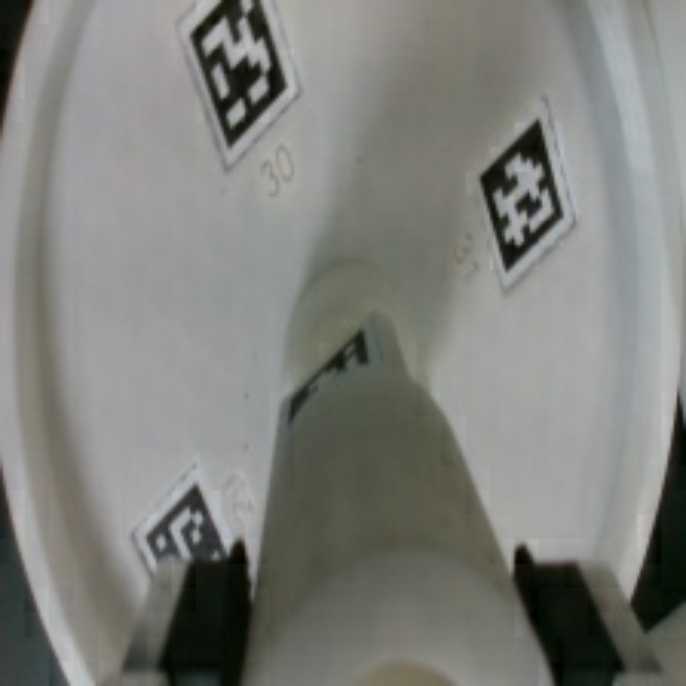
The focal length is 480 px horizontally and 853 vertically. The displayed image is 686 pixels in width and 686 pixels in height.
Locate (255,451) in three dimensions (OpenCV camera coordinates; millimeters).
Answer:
(-30, 21, 155)

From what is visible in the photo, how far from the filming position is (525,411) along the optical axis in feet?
0.527

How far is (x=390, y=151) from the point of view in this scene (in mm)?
144

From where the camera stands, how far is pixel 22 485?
149mm

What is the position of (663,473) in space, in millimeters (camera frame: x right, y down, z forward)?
(100, 24, 153)

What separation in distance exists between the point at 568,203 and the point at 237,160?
102mm

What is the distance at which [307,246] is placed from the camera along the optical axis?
0.481ft

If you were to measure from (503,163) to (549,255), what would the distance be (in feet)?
0.075

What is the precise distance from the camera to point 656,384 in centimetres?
15.2

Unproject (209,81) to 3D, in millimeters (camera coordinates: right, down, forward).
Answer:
(-39, -41, 137)

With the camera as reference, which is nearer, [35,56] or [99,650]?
[35,56]

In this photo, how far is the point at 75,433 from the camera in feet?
0.498

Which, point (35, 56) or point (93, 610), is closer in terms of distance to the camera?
point (35, 56)

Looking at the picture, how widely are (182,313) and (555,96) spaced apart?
0.389 feet

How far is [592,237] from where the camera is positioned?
153 millimetres

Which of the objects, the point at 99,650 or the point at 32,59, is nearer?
the point at 32,59

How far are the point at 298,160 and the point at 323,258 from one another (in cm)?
1.8

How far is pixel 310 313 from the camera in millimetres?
145

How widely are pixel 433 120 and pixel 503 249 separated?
32 mm

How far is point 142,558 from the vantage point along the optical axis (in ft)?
0.522

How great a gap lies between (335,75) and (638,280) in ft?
0.330
